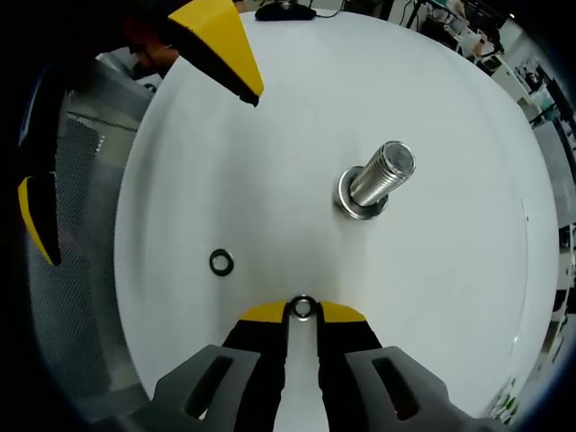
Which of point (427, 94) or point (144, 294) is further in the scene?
point (427, 94)

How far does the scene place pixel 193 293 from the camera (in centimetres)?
12.3

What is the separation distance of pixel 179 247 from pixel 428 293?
0.671 feet

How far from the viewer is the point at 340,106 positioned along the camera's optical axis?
0.151 m

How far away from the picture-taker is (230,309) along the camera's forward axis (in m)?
0.121

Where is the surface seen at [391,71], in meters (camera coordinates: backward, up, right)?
(-0.165, 0.191, 0.123)

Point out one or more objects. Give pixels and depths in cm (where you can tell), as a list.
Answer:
- white table [449, 107]
- washer [303, 307]: 12.1 cm

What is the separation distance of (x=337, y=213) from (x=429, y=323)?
12.8 cm

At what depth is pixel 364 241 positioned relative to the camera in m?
0.129

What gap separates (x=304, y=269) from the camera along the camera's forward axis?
0.415 feet

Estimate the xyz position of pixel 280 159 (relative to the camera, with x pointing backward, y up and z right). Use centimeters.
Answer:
(-14.1, 4.6, -1.1)

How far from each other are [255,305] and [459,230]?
0.189 m

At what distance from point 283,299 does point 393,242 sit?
9.0 centimetres

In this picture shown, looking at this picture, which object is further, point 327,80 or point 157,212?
point 327,80

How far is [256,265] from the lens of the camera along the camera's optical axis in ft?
0.416

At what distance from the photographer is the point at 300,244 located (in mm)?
129

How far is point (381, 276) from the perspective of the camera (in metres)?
0.125
